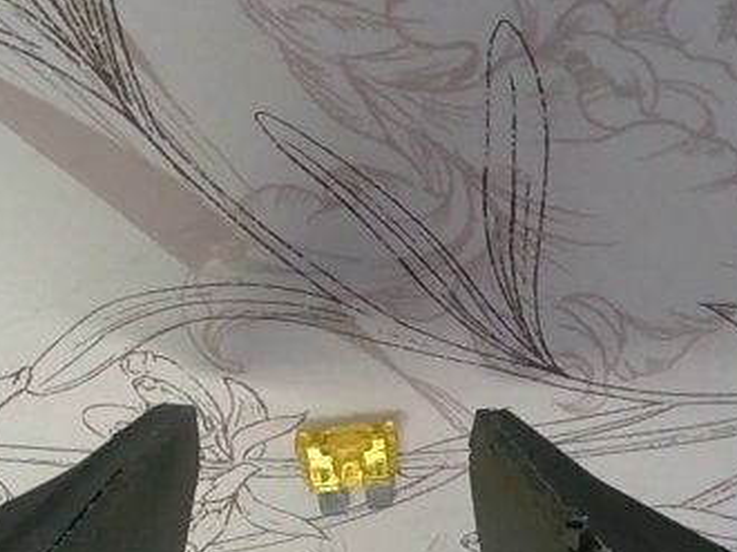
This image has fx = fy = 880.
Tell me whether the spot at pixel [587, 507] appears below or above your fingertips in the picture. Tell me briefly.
The spot at pixel [587, 507] appears below the fingertips in the picture.
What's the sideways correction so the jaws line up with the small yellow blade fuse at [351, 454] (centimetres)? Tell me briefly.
Should be 0.7 centimetres to the right.
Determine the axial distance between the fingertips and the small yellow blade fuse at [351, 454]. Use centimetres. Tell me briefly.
0.6 centimetres ahead.
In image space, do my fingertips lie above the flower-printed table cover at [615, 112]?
No.
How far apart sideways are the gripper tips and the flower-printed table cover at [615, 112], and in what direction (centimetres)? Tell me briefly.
Roughly 5.0 centimetres to the right.
